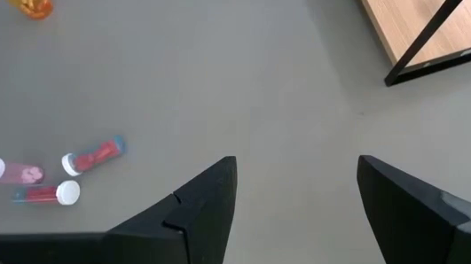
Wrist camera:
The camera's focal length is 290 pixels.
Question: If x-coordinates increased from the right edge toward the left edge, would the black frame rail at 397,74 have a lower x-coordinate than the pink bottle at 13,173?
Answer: Yes.

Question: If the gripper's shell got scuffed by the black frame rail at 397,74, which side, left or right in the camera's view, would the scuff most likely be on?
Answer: Right.

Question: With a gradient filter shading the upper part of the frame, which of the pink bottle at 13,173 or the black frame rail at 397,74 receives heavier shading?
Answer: The black frame rail.

